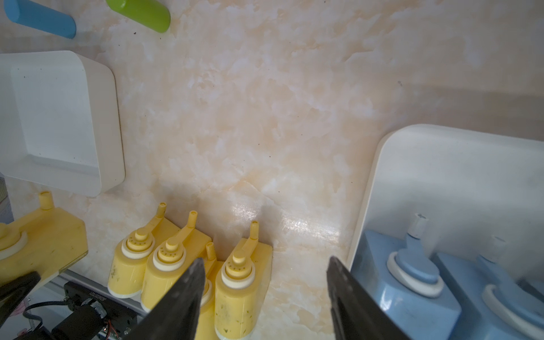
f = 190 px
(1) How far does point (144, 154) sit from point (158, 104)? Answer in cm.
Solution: around 7.7 centimeters
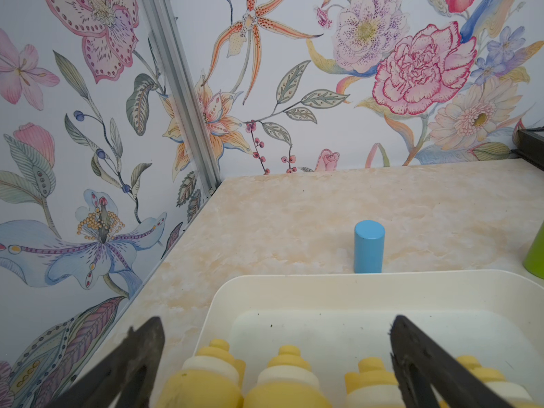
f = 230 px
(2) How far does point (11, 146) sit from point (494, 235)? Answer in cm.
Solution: around 53.3 centimeters
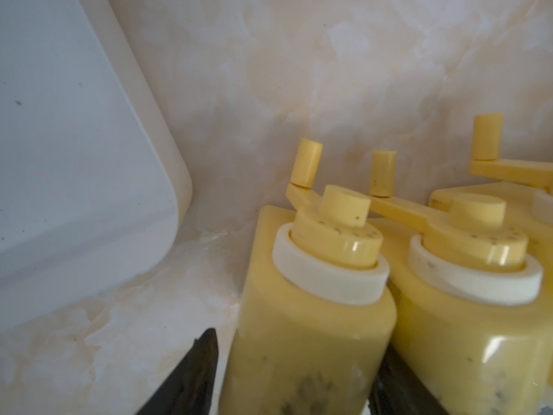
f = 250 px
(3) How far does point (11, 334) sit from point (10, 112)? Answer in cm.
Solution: around 11.9 centimeters
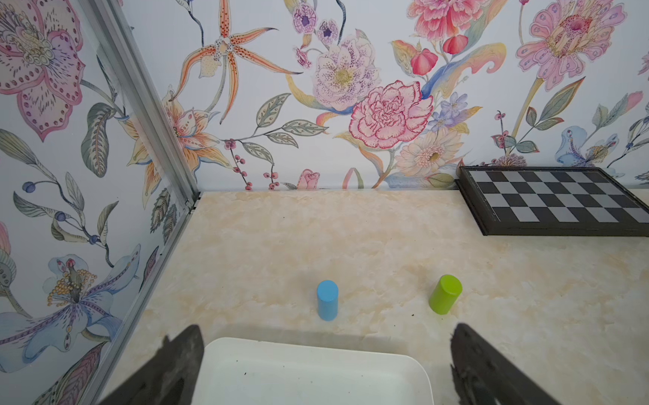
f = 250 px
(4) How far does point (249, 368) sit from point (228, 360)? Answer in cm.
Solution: around 3.1 centimeters
